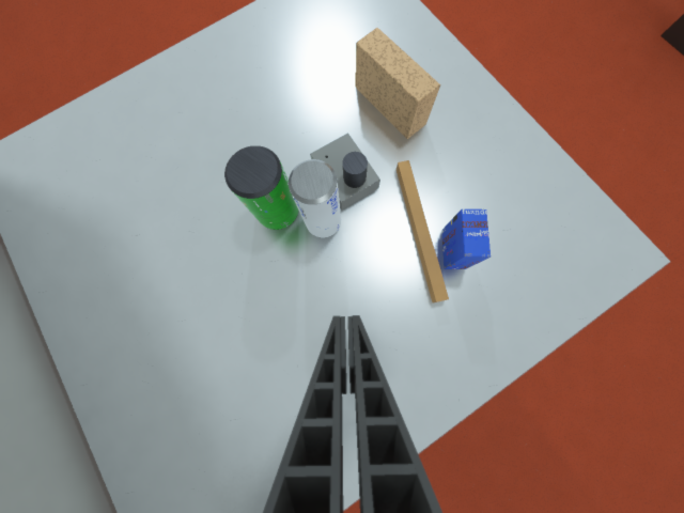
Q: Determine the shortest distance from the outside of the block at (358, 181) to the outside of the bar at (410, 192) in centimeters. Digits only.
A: 3.3
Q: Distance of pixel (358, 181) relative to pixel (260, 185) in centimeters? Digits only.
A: 13.9
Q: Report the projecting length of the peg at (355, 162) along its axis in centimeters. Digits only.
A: 4.0
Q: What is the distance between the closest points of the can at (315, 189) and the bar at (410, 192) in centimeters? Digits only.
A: 9.9
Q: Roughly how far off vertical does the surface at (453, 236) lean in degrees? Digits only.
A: 0
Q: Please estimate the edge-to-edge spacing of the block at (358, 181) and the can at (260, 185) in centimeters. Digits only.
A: 5.0
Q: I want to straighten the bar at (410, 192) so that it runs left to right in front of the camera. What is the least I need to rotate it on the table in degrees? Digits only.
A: 78
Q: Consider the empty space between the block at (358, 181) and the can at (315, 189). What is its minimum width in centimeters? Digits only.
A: 0.6
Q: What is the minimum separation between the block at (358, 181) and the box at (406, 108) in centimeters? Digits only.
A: 7.6
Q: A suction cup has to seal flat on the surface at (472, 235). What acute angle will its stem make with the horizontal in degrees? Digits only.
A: 90
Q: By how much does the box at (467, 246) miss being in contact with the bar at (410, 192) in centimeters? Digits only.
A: 1.1
